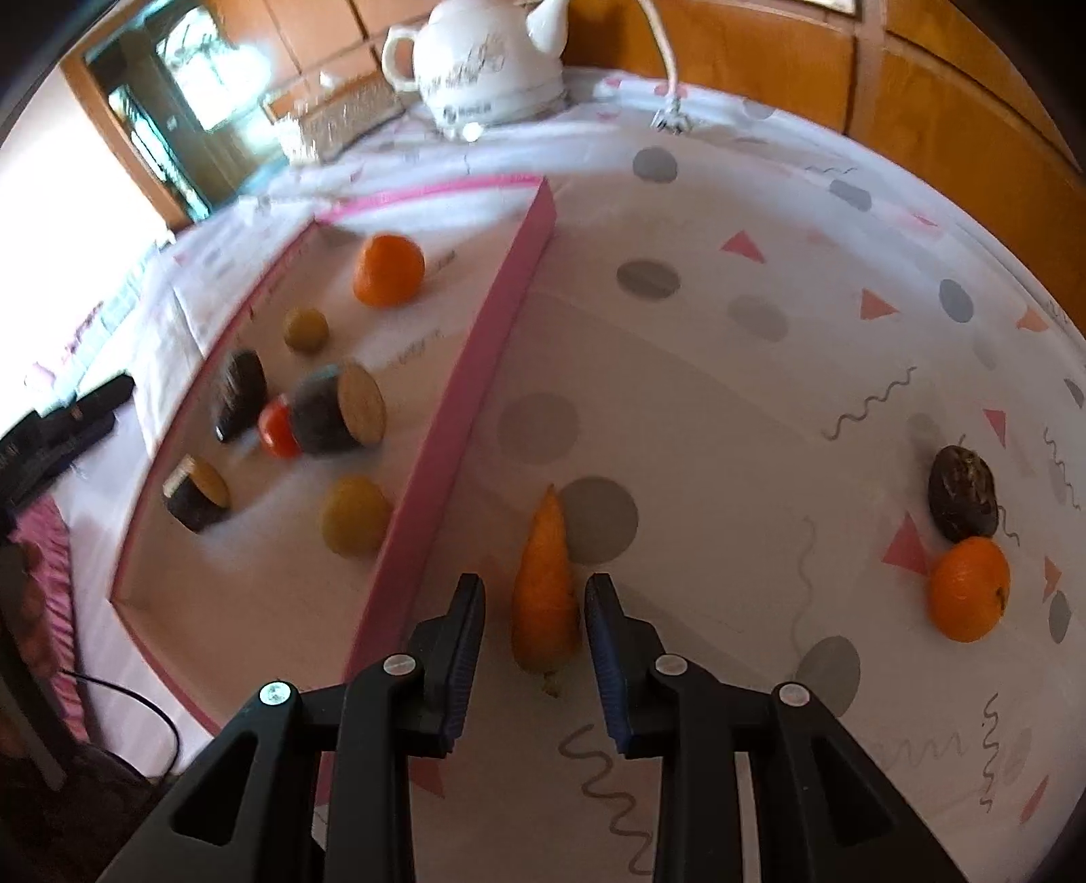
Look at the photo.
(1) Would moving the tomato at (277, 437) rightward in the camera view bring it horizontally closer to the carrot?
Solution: yes
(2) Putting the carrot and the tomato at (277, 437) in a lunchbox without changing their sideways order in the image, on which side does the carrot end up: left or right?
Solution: right
